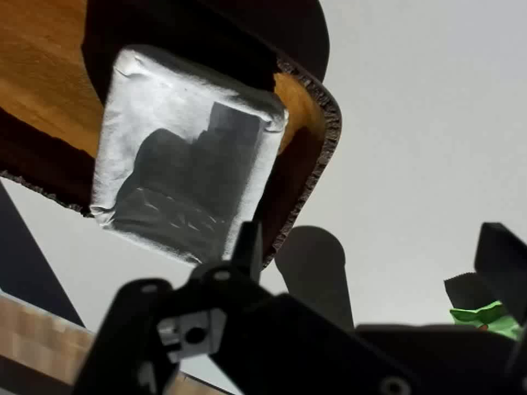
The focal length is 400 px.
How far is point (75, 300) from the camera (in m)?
0.60
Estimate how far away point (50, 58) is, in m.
0.42
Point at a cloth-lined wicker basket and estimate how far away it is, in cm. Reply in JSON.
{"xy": [188, 156], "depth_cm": 42.9}
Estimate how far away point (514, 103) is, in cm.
38.8
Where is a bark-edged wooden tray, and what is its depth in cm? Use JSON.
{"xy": [20, 72], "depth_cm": 43.4}
